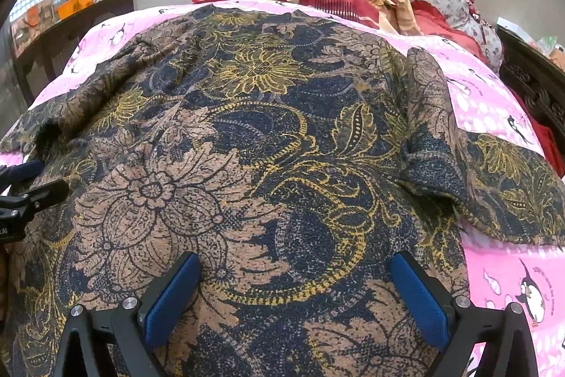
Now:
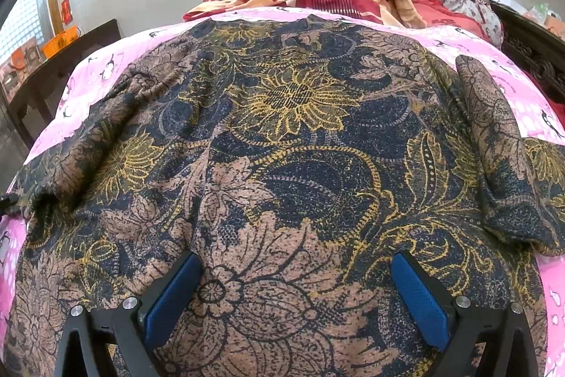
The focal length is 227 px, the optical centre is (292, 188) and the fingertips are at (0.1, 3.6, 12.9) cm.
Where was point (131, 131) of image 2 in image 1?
[128, 87]
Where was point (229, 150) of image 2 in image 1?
[196, 102]
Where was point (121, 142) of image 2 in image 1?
[118, 95]
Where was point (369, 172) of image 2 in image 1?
[298, 122]
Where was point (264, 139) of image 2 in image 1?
[223, 95]
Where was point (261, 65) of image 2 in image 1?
[238, 45]
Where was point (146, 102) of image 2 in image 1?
[144, 66]
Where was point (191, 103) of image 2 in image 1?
[177, 68]
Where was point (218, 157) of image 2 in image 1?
[186, 105]
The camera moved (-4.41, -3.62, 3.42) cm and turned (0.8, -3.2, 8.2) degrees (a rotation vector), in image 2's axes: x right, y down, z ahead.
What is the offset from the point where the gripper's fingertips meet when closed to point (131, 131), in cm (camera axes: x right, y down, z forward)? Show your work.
Match in image 1: (128, 87)
Lens distortion: too large to triangulate
Depth by eye ~ 18.2 cm
Right of the camera ~ -16.3 cm
Down from the camera ~ -5.7 cm
Offset = (right, down, depth) - fingertips = (-16.3, -5.7, 18.2) - (0.1, 3.6, 12.9) = (-16.4, -9.3, 5.3) cm
Is that point where the fingertips would close? no
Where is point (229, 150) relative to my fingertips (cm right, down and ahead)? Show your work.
Match in image 1: (196, 102)
Lens distortion: too large to triangulate
Depth by eye ~ 15.0 cm
Right of the camera ~ -4.3 cm
Down from the camera ~ -2.6 cm
Offset = (right, down, depth) - fingertips = (-4.3, -2.6, 15.0) - (0.1, 3.6, 12.9) = (-4.4, -6.2, 2.1) cm
Is that point where the fingertips would close? no
